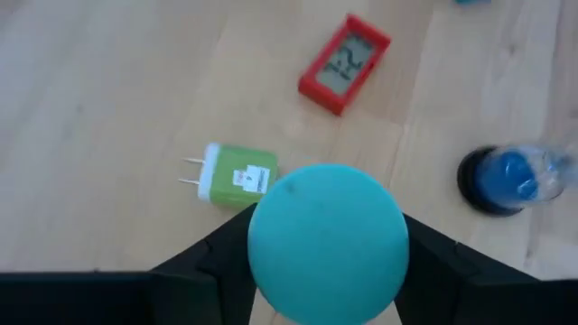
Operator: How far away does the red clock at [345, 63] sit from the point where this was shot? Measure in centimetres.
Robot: 19.3
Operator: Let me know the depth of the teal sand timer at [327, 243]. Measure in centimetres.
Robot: 7.6
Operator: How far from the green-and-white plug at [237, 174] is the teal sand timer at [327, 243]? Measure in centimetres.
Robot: 8.6
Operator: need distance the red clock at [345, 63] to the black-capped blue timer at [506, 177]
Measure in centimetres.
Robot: 11.6
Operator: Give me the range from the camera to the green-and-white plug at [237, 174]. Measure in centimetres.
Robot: 15.1
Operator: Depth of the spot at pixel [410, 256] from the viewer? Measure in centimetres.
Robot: 7.7
